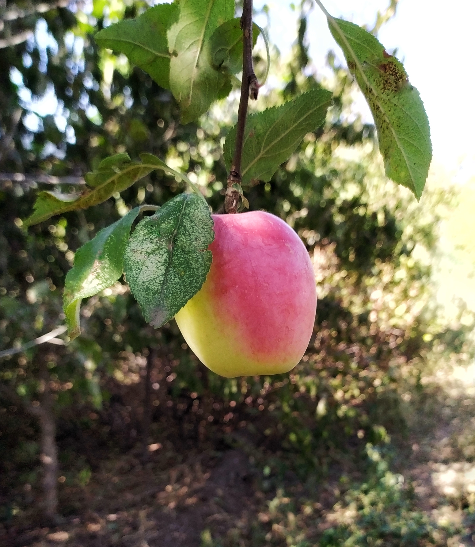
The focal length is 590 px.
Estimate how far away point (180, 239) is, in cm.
20.9
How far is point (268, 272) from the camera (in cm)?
24.9
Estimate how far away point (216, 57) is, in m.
0.272
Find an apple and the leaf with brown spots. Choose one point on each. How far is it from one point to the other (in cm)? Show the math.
Apple: at (252, 298), depth ~ 24.8 cm
Leaf with brown spots: at (388, 104), depth ~ 25.0 cm
Offset in the image plane ~ 10.0 cm
Depth offset = 25.0 - 24.8 = 0.2 cm
Total distance = sqrt(offset in the image plane**2 + depth offset**2) = sqrt(10.0**2 + 0.2**2) = 10.0 cm
